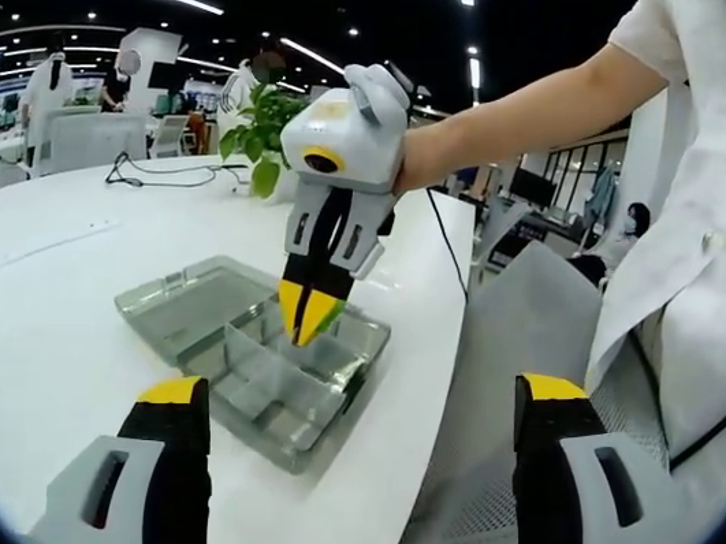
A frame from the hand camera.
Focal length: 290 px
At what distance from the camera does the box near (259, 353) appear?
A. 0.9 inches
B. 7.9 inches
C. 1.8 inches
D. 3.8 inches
B
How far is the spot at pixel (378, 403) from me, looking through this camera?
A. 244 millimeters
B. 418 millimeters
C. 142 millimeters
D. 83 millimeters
A
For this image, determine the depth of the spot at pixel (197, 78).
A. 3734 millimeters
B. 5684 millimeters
A
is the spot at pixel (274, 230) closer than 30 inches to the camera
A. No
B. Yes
B
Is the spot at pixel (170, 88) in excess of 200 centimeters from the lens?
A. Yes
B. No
A
